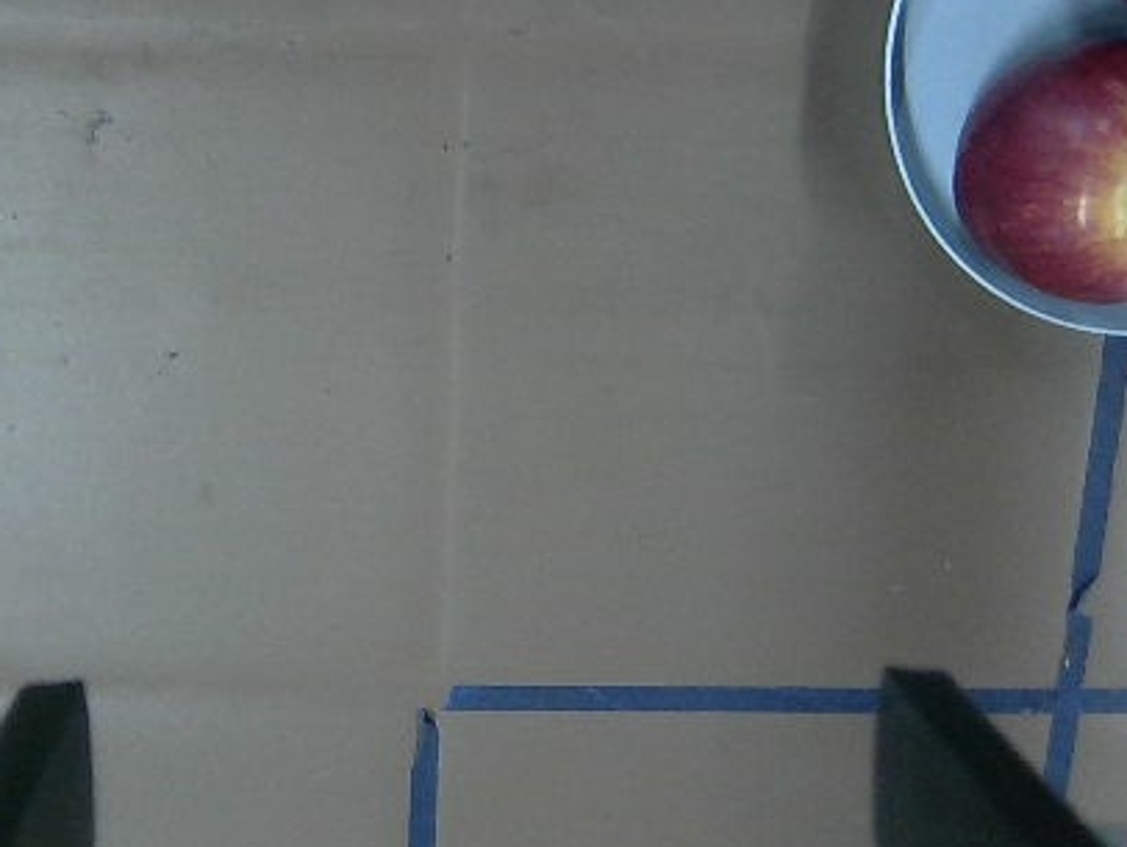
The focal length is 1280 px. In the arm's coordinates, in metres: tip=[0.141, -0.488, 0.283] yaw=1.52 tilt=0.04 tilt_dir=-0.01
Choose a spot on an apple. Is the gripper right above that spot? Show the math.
Apple: pixel (1106, 165)
Where the gripper would land: (417, 299)
Offset right in the picture ≈ 0.195 m
Offset up in the picture ≈ 0.048 m
Picture right, in the arm's axes = (cos(yaw), sin(yaw)) = (cos(1.52), sin(1.52)) = (0.051, 0.999)
Picture up, in the arm's axes = (-sin(yaw), cos(yaw)) = (-0.999, 0.051)
Move = offset right × picture right + offset up × picture up = 0.195 × (0.051, 0.999) + 0.048 × (-0.999, 0.051) = (-0.038, 0.197) m
Target = tip + move = (0.141, -0.488) + (-0.038, 0.197) = (0.103, -0.291) m
Length of the move = √((-0.038)² + 0.197²) = 0.201 m
Lined up (within 0.02 m)? 0.201 ≥ 0.02, so no
